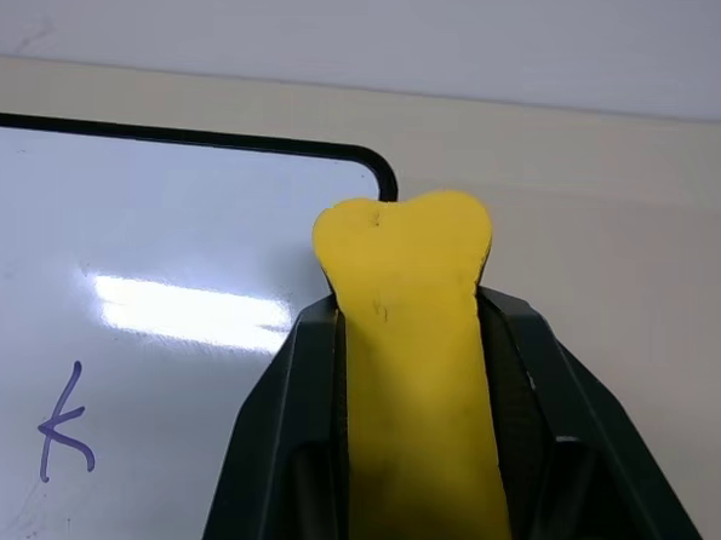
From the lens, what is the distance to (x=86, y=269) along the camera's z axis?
0.120 metres

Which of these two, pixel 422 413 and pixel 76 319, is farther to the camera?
pixel 76 319

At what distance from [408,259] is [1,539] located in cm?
10.0

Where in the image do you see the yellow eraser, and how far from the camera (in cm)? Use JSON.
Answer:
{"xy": [404, 277], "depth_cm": 9.4}

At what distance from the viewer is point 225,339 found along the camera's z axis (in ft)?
0.369

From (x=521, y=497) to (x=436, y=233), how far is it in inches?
1.96

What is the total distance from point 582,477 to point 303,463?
1.43 inches

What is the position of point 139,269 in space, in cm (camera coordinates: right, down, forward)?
(-5.5, 0.0, 12.0)

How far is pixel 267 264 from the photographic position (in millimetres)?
120

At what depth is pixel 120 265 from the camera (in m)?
0.120

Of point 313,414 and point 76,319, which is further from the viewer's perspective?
point 76,319

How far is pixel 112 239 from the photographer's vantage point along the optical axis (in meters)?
0.123

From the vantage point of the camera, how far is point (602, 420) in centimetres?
6.4

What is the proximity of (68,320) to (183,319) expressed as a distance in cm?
2.9

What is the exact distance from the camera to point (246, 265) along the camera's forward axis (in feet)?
0.392

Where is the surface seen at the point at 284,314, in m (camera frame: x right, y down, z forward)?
(-0.018, 0.011, 0.114)

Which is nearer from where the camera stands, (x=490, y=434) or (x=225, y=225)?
(x=490, y=434)

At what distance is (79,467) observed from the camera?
0.337 feet
